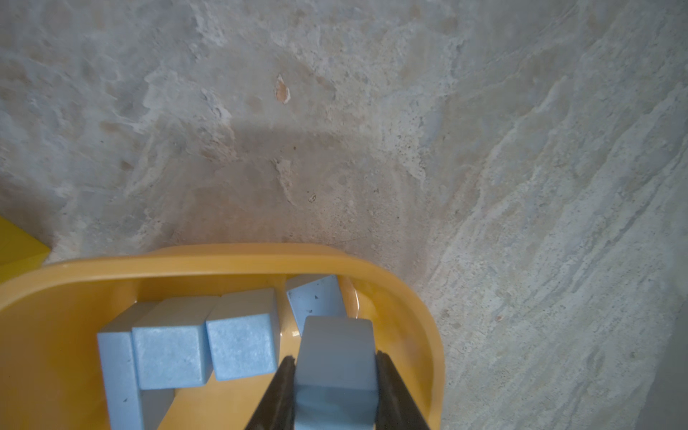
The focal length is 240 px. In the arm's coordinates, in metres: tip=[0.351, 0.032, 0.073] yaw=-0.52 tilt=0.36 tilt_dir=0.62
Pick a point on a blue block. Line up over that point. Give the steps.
Blue block: pixel (334, 349)
Spot straight below the gripper: (335, 364)
Offset right in the picture ≈ -0.001 m
Offset up in the picture ≈ 0.011 m
Picture right, in the arm's axes = (cos(yaw), sin(yaw)) = (cos(-0.52), sin(-0.52)) = (0.868, -0.497)
Picture up, in the arm's axes = (-sin(yaw), cos(yaw)) = (0.497, 0.868)
Move = offset right · picture right + offset up · picture up = -0.001 · (0.868, -0.497) + 0.011 · (0.497, 0.868) = (0.005, 0.010) m
Target = tip + move = (0.351, 0.032) + (0.005, 0.010) = (0.356, 0.042) m
Distance to move = √(0.005² + 0.010²) = 0.011 m
Lined up to begin with (within 0.02 m)? 0.011 < 0.02, so yes
